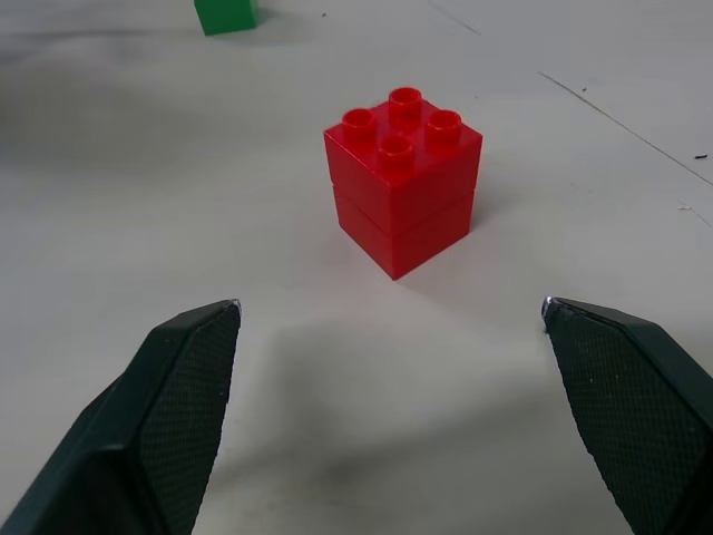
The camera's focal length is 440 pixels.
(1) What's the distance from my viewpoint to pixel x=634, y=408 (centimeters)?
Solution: 7.0 cm
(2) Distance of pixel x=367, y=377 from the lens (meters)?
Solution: 0.117 m
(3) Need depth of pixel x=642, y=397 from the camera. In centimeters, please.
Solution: 6.8 cm
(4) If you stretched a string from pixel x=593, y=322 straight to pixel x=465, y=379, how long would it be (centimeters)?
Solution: 3.9 cm
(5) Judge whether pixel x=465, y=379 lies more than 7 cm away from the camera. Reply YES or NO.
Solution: YES
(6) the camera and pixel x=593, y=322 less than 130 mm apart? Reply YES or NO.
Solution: YES
